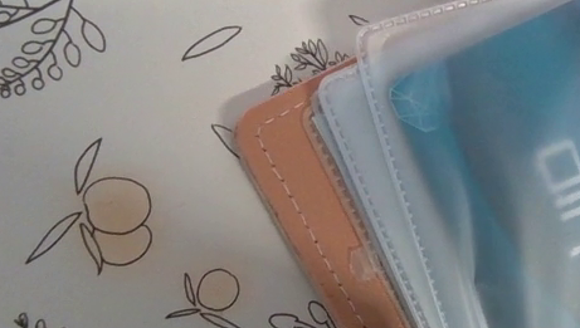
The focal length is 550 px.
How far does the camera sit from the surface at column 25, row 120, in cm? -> 8.4cm
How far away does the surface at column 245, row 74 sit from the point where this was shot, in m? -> 0.094m
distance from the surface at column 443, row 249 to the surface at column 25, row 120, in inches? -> 2.7in
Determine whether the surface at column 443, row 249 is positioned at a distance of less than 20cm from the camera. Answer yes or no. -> Yes
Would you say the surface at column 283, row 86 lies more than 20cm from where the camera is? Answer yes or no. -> No
